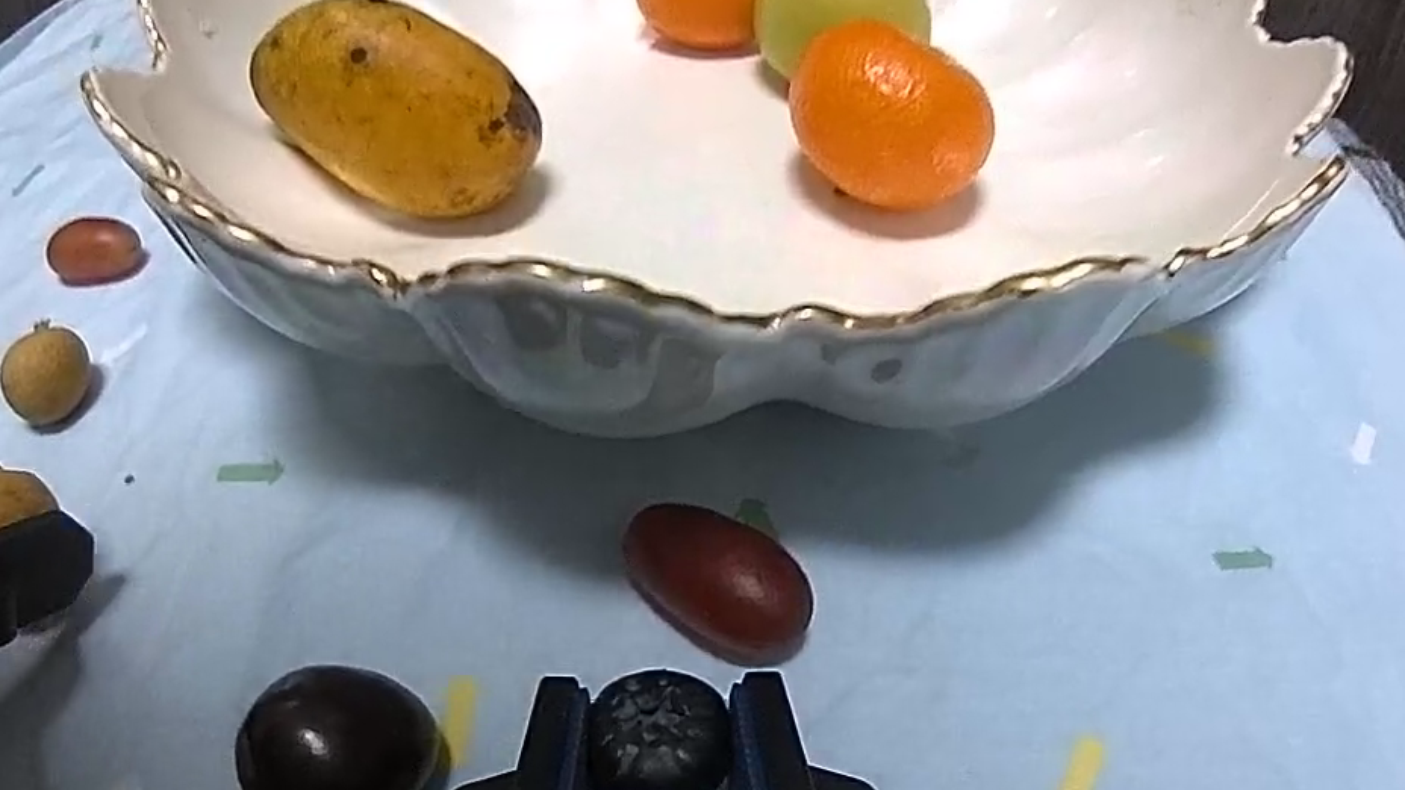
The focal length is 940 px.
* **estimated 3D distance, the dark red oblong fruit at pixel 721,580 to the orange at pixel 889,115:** 106 mm
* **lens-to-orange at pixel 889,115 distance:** 181 mm
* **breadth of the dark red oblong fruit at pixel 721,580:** 19 mm
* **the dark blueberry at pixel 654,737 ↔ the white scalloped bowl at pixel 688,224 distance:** 130 mm
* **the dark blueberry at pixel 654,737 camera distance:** 111 mm
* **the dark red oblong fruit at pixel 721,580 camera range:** 141 mm
